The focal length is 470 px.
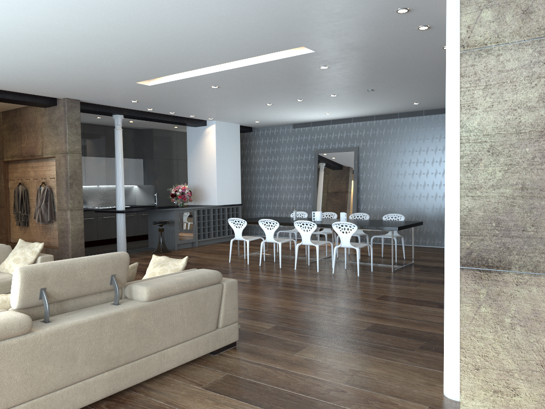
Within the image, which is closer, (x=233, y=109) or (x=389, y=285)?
(x=389, y=285)

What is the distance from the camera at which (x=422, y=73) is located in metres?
6.86

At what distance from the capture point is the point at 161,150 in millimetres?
13002

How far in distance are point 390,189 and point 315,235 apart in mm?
2210

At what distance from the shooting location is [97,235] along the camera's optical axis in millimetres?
11414

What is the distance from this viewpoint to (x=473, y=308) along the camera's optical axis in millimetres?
2198

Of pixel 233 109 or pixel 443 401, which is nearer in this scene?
pixel 443 401

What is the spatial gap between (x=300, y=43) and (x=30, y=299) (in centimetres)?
389

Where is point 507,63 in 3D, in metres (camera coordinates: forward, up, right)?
(2.07, 0.62, 1.03)

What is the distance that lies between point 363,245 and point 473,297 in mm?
5227

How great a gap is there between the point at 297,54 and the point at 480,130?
4.01 m

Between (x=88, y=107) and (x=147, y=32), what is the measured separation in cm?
468

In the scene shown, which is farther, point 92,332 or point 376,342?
point 376,342

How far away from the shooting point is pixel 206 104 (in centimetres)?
920

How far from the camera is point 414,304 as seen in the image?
5.45 metres

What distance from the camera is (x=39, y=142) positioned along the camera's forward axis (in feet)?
29.1

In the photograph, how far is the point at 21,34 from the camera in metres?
4.88

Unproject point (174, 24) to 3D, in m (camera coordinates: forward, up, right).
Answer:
(4.64, 1.77, -0.97)

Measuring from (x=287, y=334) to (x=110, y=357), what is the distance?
1835mm

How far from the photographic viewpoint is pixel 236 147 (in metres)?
12.1

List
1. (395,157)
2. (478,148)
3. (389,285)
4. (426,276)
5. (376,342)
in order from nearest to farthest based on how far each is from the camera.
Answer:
(478,148), (376,342), (389,285), (426,276), (395,157)

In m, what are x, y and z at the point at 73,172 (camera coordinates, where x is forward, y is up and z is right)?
(8.42, 0.56, -3.56)

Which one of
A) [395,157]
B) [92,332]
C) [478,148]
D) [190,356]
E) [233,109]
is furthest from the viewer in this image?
[395,157]
